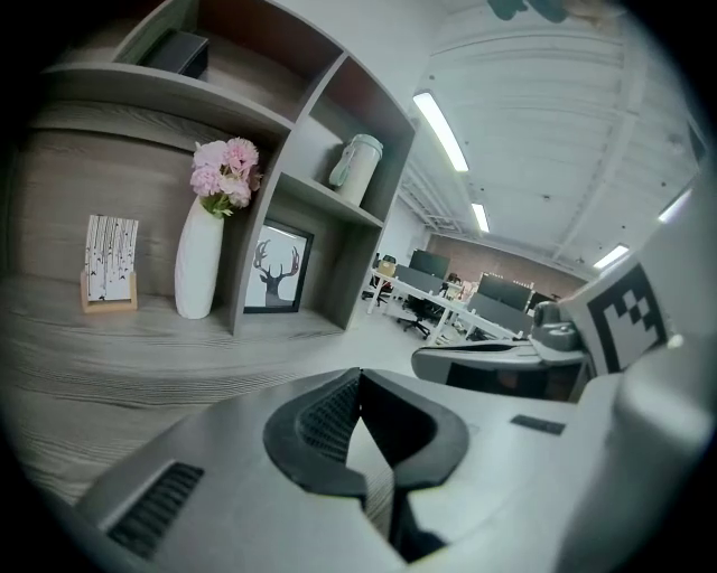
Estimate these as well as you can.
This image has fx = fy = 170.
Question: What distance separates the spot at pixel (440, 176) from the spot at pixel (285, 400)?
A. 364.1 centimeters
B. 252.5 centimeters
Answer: A

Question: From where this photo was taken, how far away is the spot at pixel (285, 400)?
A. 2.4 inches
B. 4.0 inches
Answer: A

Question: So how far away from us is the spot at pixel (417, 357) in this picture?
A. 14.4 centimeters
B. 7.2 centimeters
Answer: A

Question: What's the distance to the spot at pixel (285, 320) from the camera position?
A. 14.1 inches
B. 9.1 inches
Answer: A

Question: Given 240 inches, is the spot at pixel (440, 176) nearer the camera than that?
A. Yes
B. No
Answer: A

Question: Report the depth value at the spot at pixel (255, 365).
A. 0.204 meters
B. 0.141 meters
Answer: A

